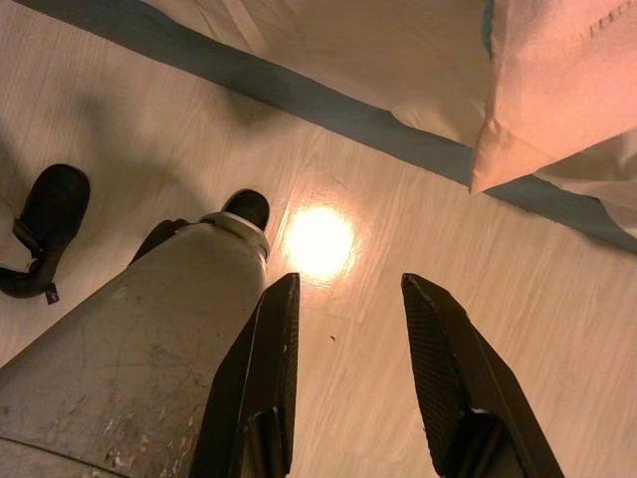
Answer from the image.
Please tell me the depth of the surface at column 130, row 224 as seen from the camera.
0.599 metres

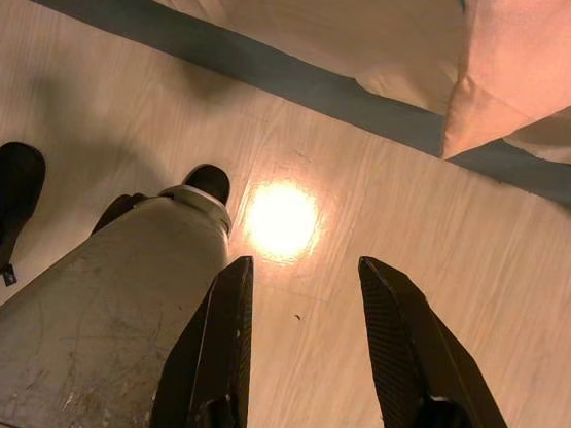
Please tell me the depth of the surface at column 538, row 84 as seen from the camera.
0.170 metres

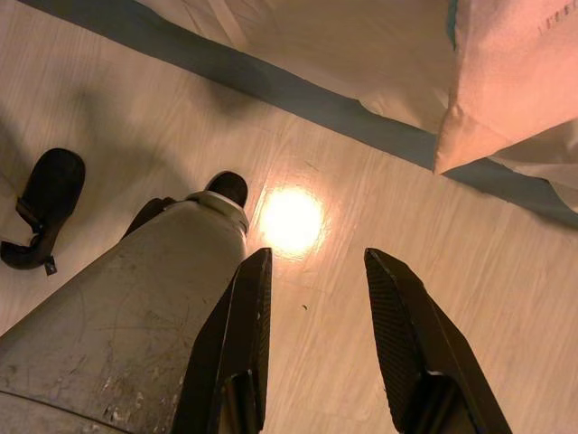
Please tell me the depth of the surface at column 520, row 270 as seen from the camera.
0.726 metres

